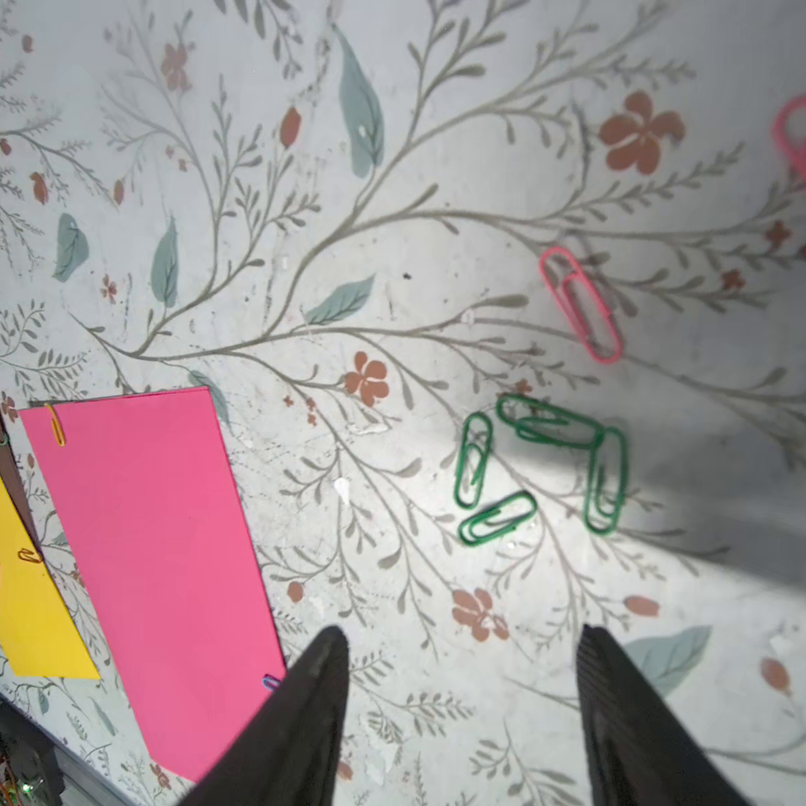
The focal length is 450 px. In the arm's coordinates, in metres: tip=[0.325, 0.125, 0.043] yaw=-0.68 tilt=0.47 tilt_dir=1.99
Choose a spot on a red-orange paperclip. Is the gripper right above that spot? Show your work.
Red-orange paperclip: at (562, 292)
Spot straight below the gripper: (524, 557)
Offset right in the image ~ 0.007 m
Offset up in the image ~ 0.068 m
Image right, in the arm's axes = (cos(yaw), sin(yaw)) = (cos(-0.68), sin(-0.68)) = (0.778, -0.629)
Image up, in the arm's axes = (-sin(yaw), cos(yaw)) = (0.629, 0.778)
Move = offset right * image right + offset up * image up = 0.007 * (0.778, -0.629) + 0.068 * (0.629, 0.778) = (0.048, 0.049) m
Target = tip + move = (0.325, 0.125) + (0.048, 0.049) = (0.373, 0.174) m
Distance to move = sqrt(0.048**2 + 0.049**2) = 0.069 m
Lined up (within 0.02 m)? 0.069 >= 0.02, so no
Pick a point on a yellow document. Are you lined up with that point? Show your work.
Yellow document: at (37, 634)
Spot straight below the gripper: (524, 557)
Offset right in the image ~ -0.345 m
Offset up in the image ~ -0.157 m
Image right, in the arm's axes = (cos(yaw), sin(yaw)) = (cos(-0.68), sin(-0.68)) = (0.778, -0.629)
Image up, in the arm's axes = (-sin(yaw), cos(yaw)) = (0.629, 0.778)
Move = offset right * image right + offset up * image up = -0.345 * (0.778, -0.629) + (-0.157) * (0.629, 0.778) = (-0.367, 0.095) m
Target = tip + move = (0.325, 0.125) + (-0.367, 0.095) = (-0.042, 0.220) m
Distance to move = sqrt((-0.367)**2 + 0.095**2) = 0.379 m
Lined up (within 0.02 m)? 0.379 >= 0.02, so no
